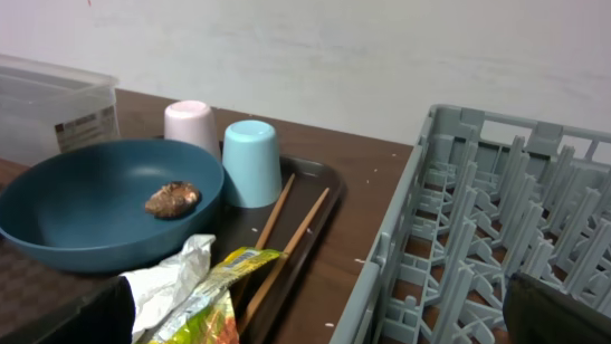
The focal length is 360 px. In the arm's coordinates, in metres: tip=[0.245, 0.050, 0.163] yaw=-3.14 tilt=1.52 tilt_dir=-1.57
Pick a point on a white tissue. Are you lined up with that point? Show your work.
White tissue: pixel (163, 283)
Spot straight below the gripper: below the image
Gap right in the image: about -0.112 m
Gap up in the image: about 0.129 m
Image right, in the arm's axes = (cos(yaw), sin(yaw)) = (cos(-3.14), sin(-3.14)) = (-1.000, -0.002)
Image up, in the arm's axes = (-sin(yaw), cos(yaw)) = (0.002, -1.000)
Move = gap right * image right + gap up * image up = -0.112 * (-1.000, -0.002) + 0.129 * (0.002, -1.000) = (0.112, -0.129) m
New position = tip + move = (0.245, 0.050) + (0.112, -0.129) = (0.357, -0.079) m
Length of the move = sqrt(0.112^2 + (-0.129)^2) = 0.171 m
Lined up (within 0.02 m)? 0.171 >= 0.02, so no
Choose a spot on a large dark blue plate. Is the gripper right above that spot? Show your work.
Large dark blue plate: pixel (69, 213)
Spot straight below the gripper: below the image
Gap right in the image: about -0.259 m
Gap up in the image: about 0.242 m
Image right, in the arm's axes = (cos(yaw), sin(yaw)) = (cos(-3.14), sin(-3.14)) = (-1.000, -0.002)
Image up, in the arm's axes = (-sin(yaw), cos(yaw)) = (0.002, -1.000)
Move = gap right * image right + gap up * image up = -0.259 * (-1.000, -0.002) + 0.242 * (0.002, -1.000) = (0.259, -0.241) m
New position = tip + move = (0.245, 0.050) + (0.259, -0.241) = (0.504, -0.191) m
Length of the move = sqrt(0.259^2 + (-0.241)^2) = 0.354 m
Lined up (within 0.02 m)? 0.354 >= 0.02, so no
